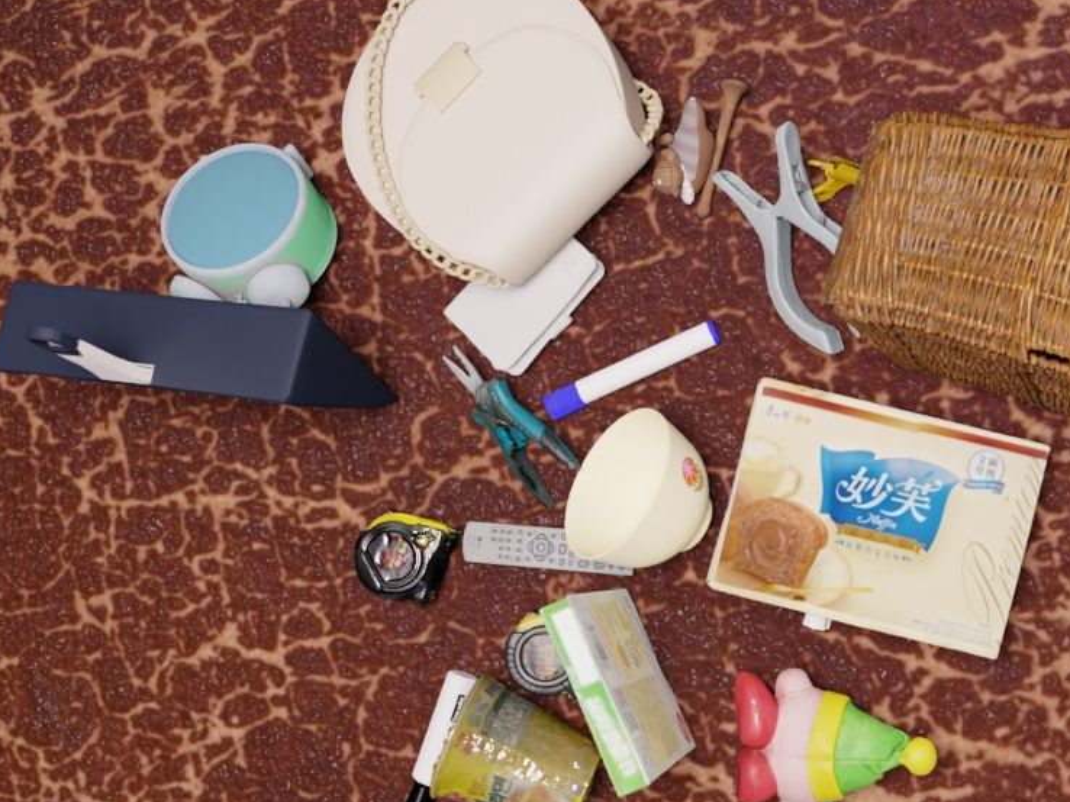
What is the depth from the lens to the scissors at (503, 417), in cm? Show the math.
Edges: (453, 345), (570, 470)
Actual size parallel to the image plane ≈ 13.1 cm
Apparent size = √((570 - 453)² + (470 - 345)²) = 171 px
Focal length ≈ 1330 px
Depth = focal length × actual size / apparent size = 1330 × 13.1 / 171 = 101.9 cm
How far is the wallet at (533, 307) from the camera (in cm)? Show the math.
Edges: (578, 241), (476, 348)
Actual size parallel to the image plane ≈ 11.5 cm
Apparent size = √((578 - 476)² + (348 - 241)²) = 148 px
Depth = focal length × actual size / apparent size = 1330 × 11.5 / 148 = 103.3 cm
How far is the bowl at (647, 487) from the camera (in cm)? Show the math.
Edges: (638, 408), (638, 568)
Actual size parallel to the image plane ≈ 11.7 cm
Apparent size = 568 - 408 = 160 px
Depth = focal length × actual size / apparent size = 1330 × 11.7 / 160 = 97.3 cm
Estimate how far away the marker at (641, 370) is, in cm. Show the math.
Edges: (545, 411), (718, 329)
Actual size parallel to the image plane ≈ 14.5 cm
Apparent size = √((718 - 545)² + (411 - 329)²) = 191 px
Depth = focal length × actual size / apparent size = 1330 × 14.5 / 191 = 101.0 cm
